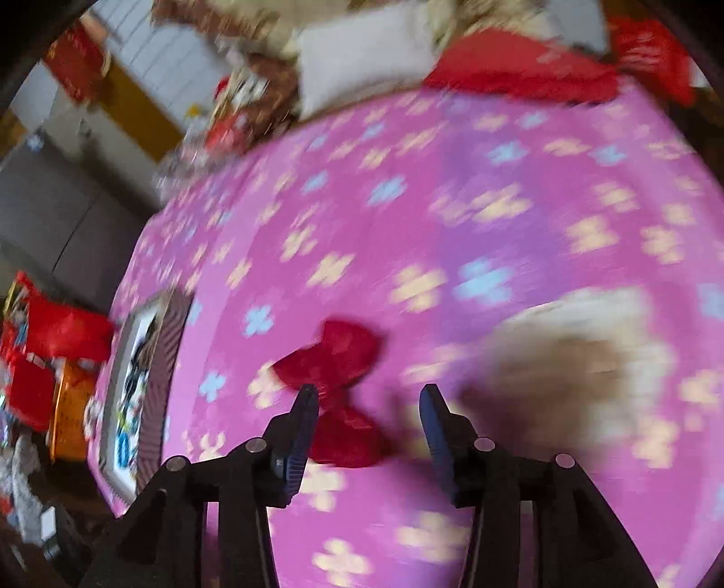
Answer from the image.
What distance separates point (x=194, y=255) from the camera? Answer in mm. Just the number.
444
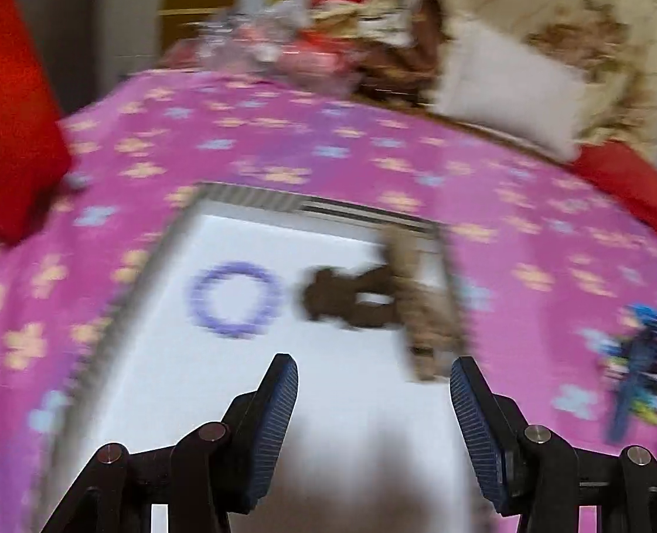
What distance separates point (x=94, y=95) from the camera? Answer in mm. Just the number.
1190
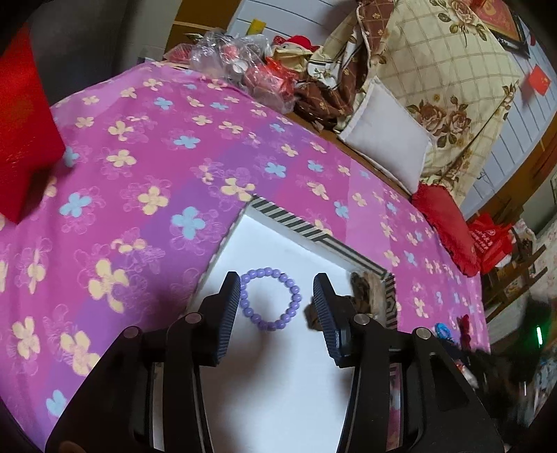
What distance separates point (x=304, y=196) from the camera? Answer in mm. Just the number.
344
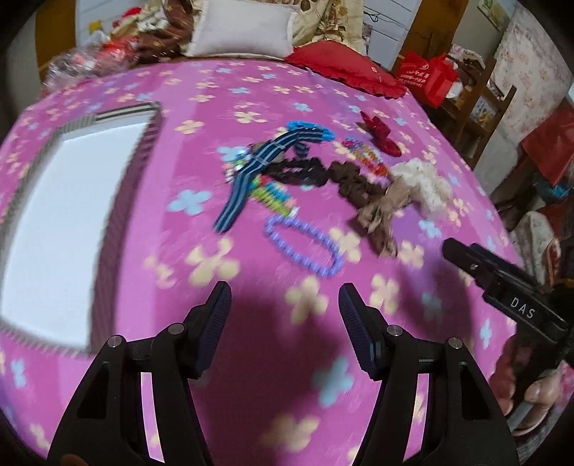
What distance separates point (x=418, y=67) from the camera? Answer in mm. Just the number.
792
